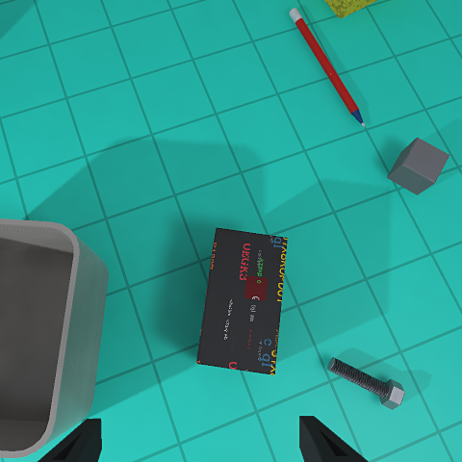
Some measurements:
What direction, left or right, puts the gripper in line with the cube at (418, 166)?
right
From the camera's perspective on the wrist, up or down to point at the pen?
up
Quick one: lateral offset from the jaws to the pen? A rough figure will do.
right by 11 centimeters
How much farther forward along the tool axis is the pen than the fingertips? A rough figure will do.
23 centimeters
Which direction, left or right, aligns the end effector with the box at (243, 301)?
right
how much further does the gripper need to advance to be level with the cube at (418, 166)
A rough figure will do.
18 centimeters
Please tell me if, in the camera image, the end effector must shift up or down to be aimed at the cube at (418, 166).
up
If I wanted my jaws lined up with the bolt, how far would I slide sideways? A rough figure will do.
right by 11 centimeters
